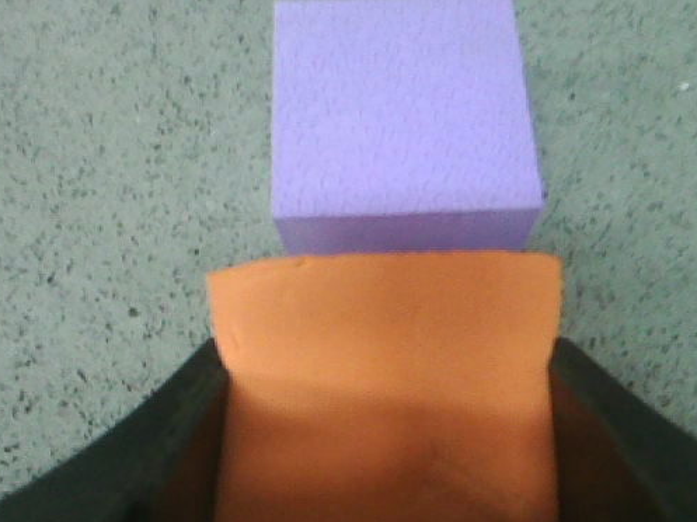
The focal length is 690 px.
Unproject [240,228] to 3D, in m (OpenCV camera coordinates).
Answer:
(-0.034, -0.010, 0.217)

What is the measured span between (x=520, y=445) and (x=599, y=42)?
0.178 meters

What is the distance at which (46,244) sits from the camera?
0.219 meters

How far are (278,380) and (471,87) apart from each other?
0.090m

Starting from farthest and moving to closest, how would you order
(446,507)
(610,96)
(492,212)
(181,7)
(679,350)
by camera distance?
(181,7) > (610,96) > (679,350) > (492,212) > (446,507)

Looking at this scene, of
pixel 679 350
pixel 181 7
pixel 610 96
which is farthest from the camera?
pixel 181 7

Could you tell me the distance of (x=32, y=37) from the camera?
0.248m

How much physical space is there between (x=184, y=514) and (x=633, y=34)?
0.220 meters

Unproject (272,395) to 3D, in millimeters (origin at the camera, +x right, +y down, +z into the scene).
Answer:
(-11, 20, 107)

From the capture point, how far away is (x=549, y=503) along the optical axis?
0.341 ft

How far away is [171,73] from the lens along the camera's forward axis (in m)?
0.239

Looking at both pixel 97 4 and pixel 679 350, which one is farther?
pixel 97 4

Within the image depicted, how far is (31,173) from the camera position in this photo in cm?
22.8

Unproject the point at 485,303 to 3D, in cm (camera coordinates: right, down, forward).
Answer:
(2.2, 0.7, 10.9)

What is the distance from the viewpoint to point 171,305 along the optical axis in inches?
8.25

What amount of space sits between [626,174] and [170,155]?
148 mm

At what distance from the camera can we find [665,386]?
19.3 centimetres

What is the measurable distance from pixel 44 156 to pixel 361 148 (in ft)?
0.413

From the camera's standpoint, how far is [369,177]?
15.4 centimetres

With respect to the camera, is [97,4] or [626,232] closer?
[626,232]

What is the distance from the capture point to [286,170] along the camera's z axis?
0.156 meters

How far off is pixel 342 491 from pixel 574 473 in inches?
1.32
